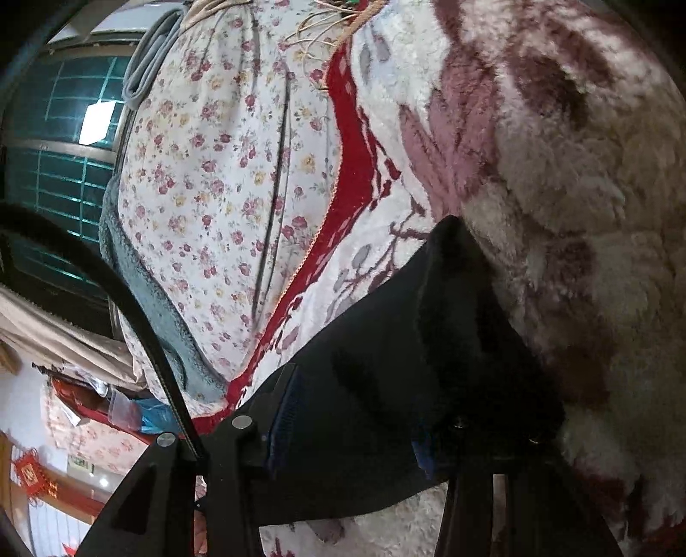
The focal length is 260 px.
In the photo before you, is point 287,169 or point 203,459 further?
point 287,169

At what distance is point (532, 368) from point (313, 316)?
0.213 metres

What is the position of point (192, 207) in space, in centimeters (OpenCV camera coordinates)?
(-32.3, -20.4, 46.3)

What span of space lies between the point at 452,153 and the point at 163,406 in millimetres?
1561

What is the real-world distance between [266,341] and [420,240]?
0.374 m

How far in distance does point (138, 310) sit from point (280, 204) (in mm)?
385

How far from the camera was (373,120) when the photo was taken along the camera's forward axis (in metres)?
0.179

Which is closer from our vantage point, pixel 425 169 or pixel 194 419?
pixel 425 169

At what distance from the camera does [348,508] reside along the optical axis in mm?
113

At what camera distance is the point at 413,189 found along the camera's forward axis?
0.185 metres

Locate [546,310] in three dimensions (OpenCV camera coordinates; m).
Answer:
(0.063, 0.002, 0.066)

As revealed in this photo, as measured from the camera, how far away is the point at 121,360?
0.949 metres

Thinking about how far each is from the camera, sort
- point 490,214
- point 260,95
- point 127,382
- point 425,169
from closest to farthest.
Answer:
point 490,214, point 425,169, point 260,95, point 127,382

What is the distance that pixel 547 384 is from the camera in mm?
67

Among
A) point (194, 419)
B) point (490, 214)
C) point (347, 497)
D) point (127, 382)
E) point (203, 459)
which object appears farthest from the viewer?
point (127, 382)

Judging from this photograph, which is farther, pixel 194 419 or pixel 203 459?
pixel 194 419

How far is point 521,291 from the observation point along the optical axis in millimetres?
81

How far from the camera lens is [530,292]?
0.242 feet

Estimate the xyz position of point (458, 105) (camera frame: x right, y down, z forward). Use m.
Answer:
(0.038, -0.067, 0.064)

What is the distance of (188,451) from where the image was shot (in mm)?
64

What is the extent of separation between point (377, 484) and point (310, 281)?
0.269 m

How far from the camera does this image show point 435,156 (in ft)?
0.366

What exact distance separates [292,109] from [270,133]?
5.5 cm
